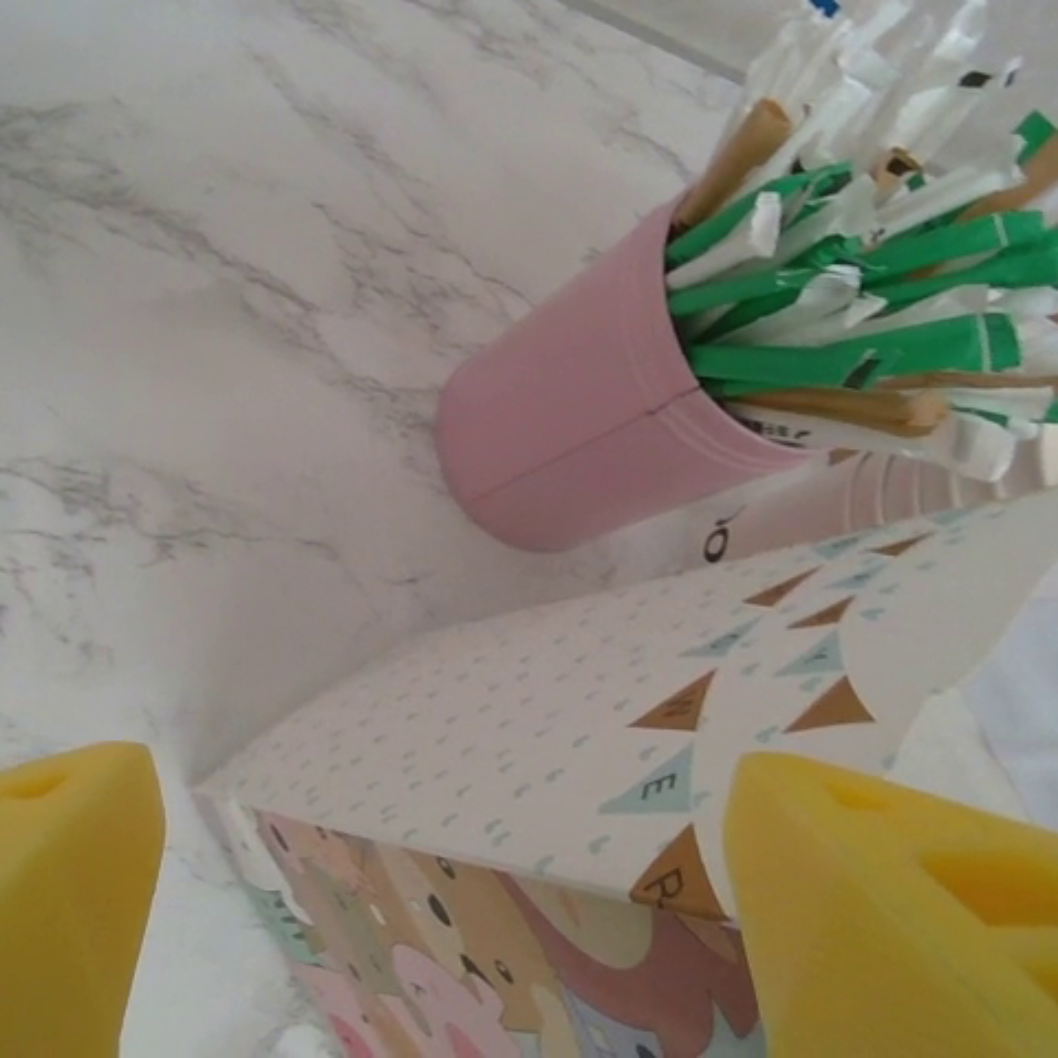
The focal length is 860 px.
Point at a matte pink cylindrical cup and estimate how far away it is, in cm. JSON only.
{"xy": [580, 430], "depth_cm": 31.2}
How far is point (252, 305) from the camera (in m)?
0.37
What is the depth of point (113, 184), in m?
0.36
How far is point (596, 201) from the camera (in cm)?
48.3
